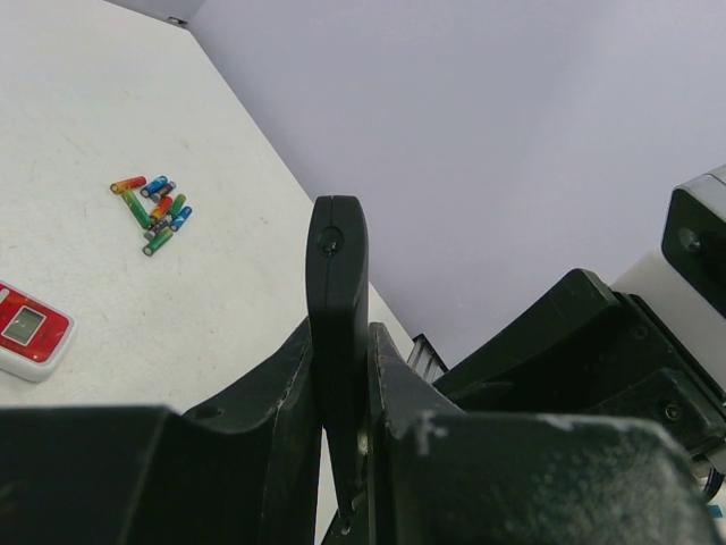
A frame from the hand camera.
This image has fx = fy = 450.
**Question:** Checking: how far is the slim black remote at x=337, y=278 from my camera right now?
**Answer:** It's roughly 92 millimeters from the lens.

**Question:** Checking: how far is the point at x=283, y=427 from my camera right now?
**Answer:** It's roughly 69 millimeters from the lens.

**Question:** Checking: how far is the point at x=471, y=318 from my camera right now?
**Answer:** It's roughly 826 millimeters from the lens.

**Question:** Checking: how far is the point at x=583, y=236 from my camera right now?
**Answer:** It's roughly 733 millimeters from the lens.

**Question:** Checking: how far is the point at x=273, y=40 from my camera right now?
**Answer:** It's roughly 791 millimeters from the lens.

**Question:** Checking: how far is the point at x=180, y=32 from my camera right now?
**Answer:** It's roughly 764 millimeters from the lens.

